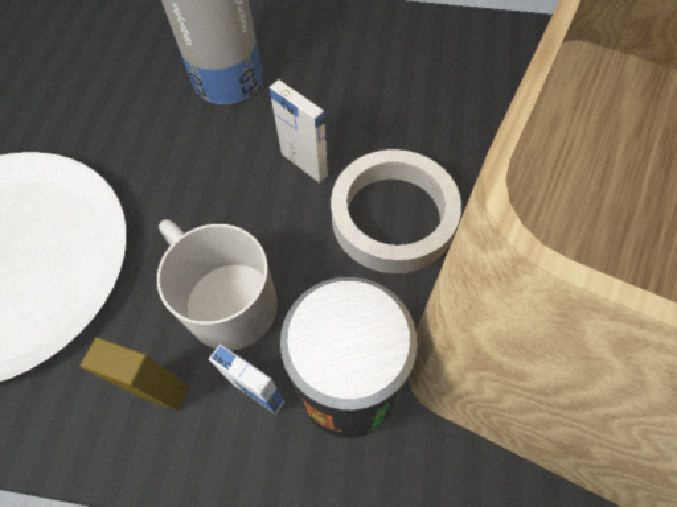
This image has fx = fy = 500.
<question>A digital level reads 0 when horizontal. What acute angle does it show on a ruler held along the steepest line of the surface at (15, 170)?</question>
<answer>31 deg</answer>
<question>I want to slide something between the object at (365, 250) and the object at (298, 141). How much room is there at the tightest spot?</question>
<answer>18 mm</answer>
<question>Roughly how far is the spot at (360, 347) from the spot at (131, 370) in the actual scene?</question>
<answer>128 mm</answer>
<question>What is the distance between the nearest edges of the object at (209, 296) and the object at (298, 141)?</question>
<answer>92 mm</answer>
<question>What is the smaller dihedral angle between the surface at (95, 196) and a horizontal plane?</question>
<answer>30 deg</answer>
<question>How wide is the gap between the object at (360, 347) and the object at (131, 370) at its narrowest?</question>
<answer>78 mm</answer>
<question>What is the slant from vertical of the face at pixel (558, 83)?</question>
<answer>90 deg</answer>
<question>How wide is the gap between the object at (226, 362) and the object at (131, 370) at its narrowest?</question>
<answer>31 mm</answer>
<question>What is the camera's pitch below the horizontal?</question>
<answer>64 deg</answer>
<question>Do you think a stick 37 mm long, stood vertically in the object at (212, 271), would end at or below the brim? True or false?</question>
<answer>True</answer>
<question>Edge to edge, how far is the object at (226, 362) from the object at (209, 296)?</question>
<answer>16 mm</answer>
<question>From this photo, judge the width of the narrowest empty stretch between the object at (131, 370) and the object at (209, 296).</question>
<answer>29 mm</answer>
